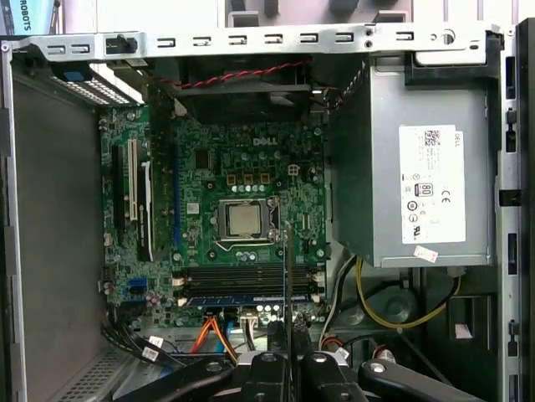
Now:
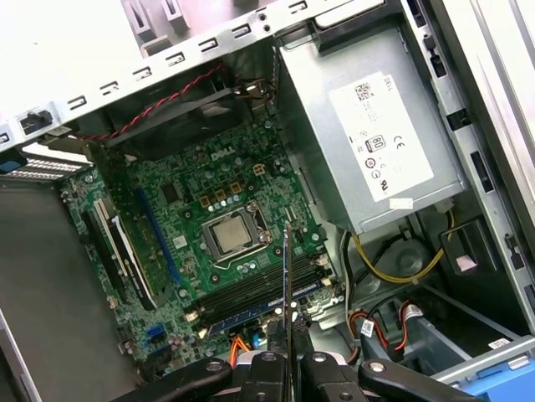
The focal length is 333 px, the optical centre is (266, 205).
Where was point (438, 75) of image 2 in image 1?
[507, 150]
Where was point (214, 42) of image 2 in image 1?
[315, 37]
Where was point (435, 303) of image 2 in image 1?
[406, 357]
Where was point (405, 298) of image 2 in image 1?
[382, 342]
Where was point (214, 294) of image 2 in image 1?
[206, 269]
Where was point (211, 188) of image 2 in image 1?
[241, 169]
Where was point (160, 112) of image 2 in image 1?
[238, 82]
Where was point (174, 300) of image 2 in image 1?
[166, 260]
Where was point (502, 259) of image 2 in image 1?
[499, 341]
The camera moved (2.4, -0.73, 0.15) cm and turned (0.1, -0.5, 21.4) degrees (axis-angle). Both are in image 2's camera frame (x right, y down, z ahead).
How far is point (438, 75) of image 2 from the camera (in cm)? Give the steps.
In image 1: (507, 150)
Lens distortion: small
With the camera's turn undone = (507, 150) rotated by (-0.1, 0.5, -21.4) degrees = (474, 65)
Shift in x = 474 - 438 = 36 px
Pixels from centre = 474 - 266 = 208 px
Depth = (focal length * move right - pixels from centre * move ahead) / shift = (333 * 2.4 - 208 * 0.15) / 36 = (799.2 - 31.2) / 36 = 768 / 36 = 21.3 cm
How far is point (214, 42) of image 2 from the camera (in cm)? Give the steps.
In image 1: (315, 37)
Lens distortion: small
With the camera's turn undone = (315, 37) rotated by (-0.1, 0.5, -21.4) degrees = (253, 31)
Shift in x = 253 - 214 = 39 px
Pixels from centre = 253 - 266 = -13 px
Depth = (focal length * move right - pixels from centre * move ahead) / shift = (333 * 2.4 - (-13) * 0.15) / 39 = (799.2 - (-1.95)) / 39 = 801.15 / 39 = 20.5 cm
